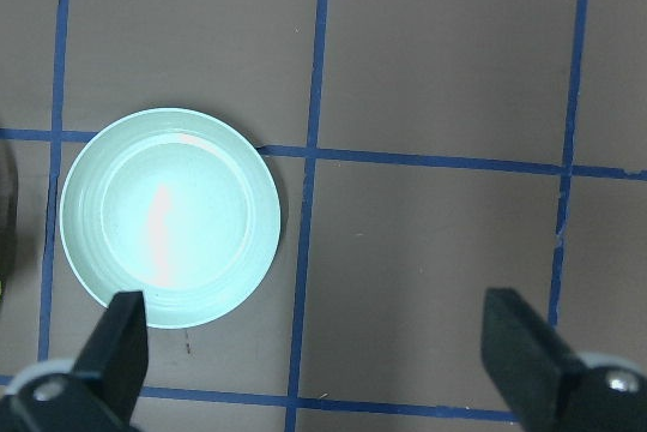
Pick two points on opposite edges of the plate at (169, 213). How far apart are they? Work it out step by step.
Real span ≈ 19.8 cm
Opposite edges: (70, 172), (271, 261)
Span in the image = √((271 − 70)² + (261 − 172)²) = 220 px
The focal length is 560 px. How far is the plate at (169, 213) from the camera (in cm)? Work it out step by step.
Depth = focal length × real span / span in the image = 560 × 19.8 / 220 = 50.4 cm
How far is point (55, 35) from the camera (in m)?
0.52
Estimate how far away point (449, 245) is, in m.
0.53
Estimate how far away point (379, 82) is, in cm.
52.4
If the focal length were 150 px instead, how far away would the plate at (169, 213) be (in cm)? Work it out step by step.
Depth = focal length × real span / span in the image = 150 × 19.8 / 220 = 13.5 cm
